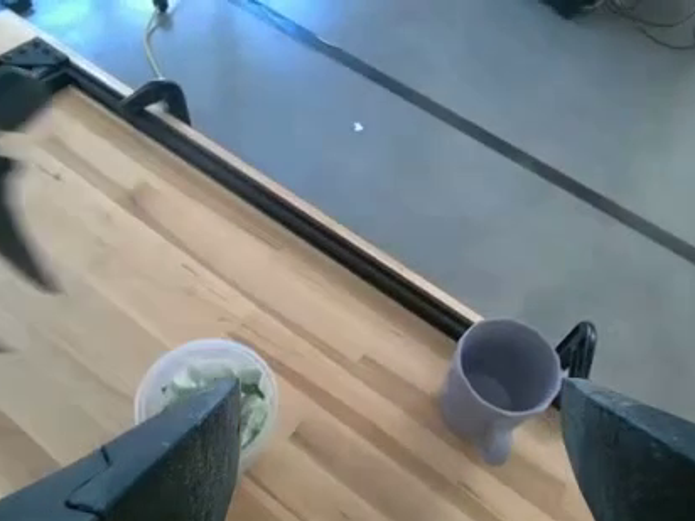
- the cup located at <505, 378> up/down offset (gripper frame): 0.183 metres down.
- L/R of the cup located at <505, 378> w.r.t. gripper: Right.
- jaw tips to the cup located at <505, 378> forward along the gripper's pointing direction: 0.349 metres.
